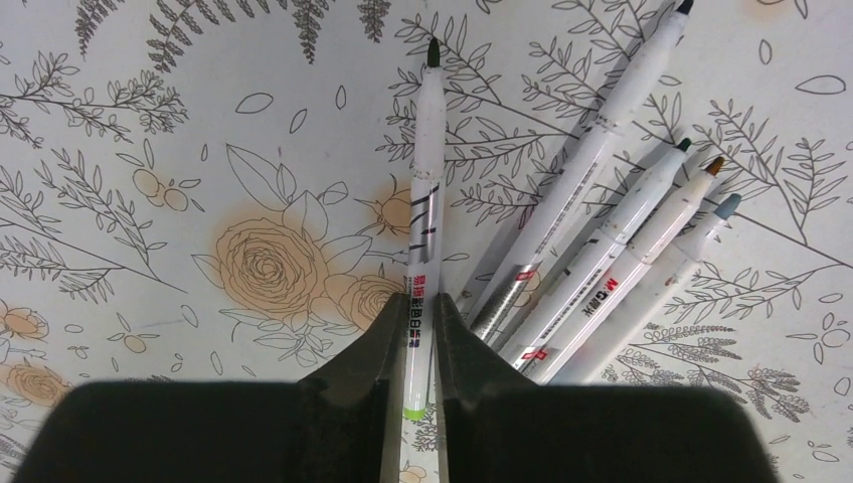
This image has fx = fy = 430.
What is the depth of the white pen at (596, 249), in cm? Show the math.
Physical span: about 1.0 cm
Edge pixels: (586, 240), (612, 263)
Apparent span = sqrt((612 - 586)^2 + (263 - 240)^2) = 35 px
Distance = focal length * physical span / apparent span = 430 * 1.0 / 35 = 12.3 cm
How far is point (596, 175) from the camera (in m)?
0.125
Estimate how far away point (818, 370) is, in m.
0.151
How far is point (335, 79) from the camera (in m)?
0.120
